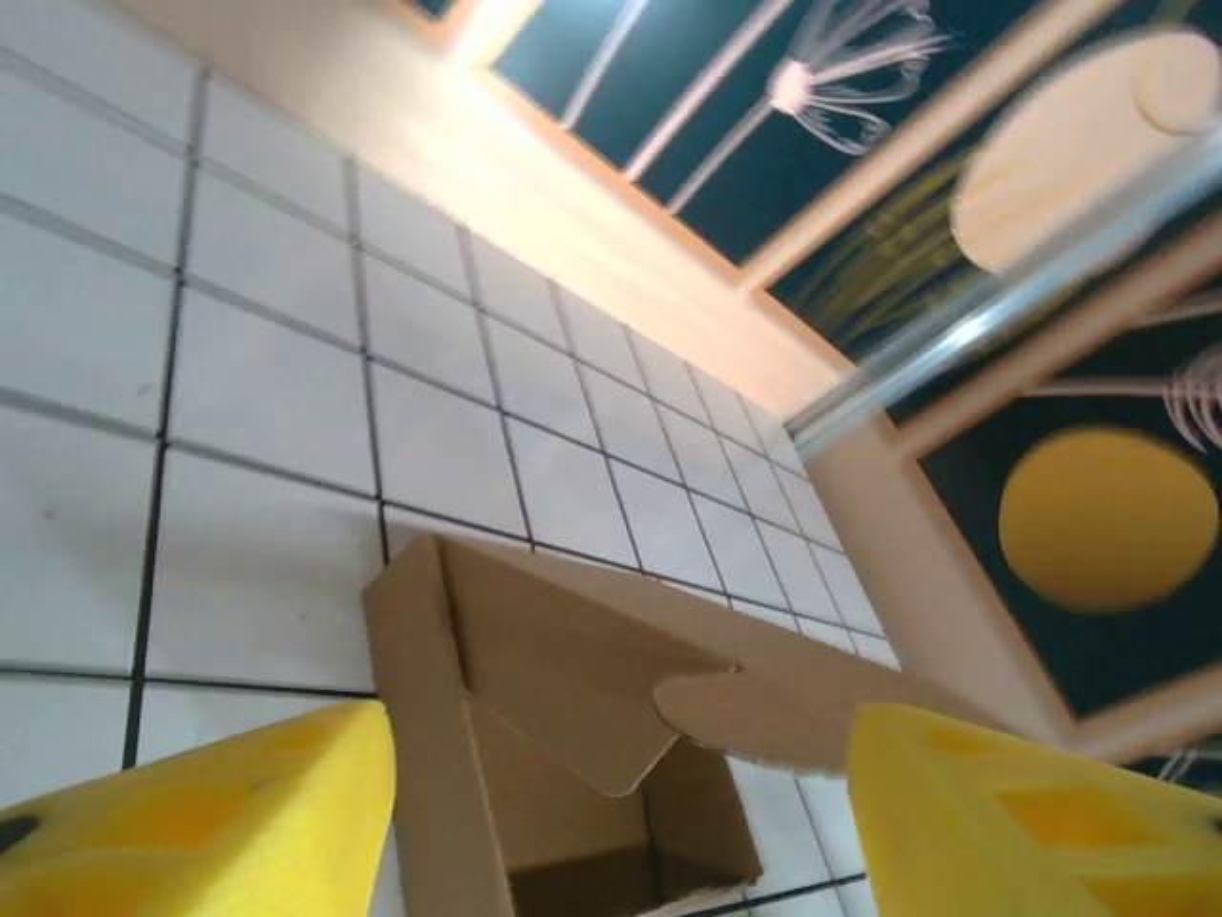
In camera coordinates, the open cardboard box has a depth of 0.232m.
